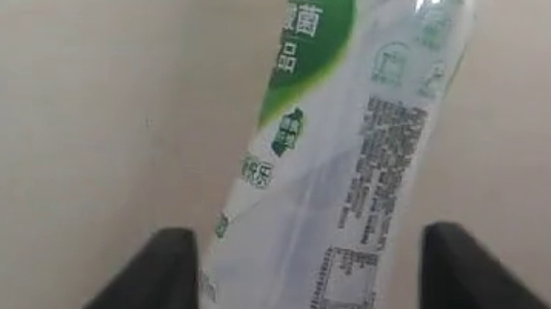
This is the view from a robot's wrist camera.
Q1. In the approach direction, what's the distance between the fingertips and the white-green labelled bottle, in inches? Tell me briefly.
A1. 5 inches from the fingertips.

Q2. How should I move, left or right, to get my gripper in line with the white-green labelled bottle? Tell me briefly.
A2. Pretty sure it's right.

